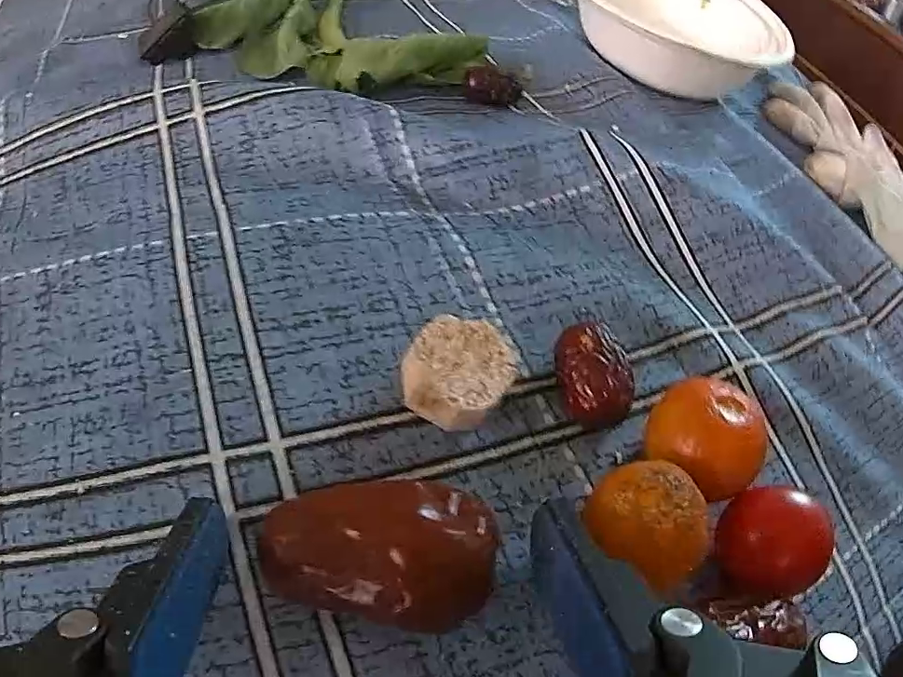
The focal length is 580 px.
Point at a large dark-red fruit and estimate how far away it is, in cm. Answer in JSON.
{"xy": [378, 554], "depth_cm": 10.1}
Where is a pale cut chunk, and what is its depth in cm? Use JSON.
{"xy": [459, 372], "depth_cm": 13.3}
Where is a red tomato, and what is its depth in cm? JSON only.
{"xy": [774, 539], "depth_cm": 10.3}
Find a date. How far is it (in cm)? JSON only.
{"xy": [490, 84], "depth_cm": 23.3}
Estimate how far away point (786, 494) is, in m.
0.109
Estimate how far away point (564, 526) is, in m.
0.098
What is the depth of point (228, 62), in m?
0.245
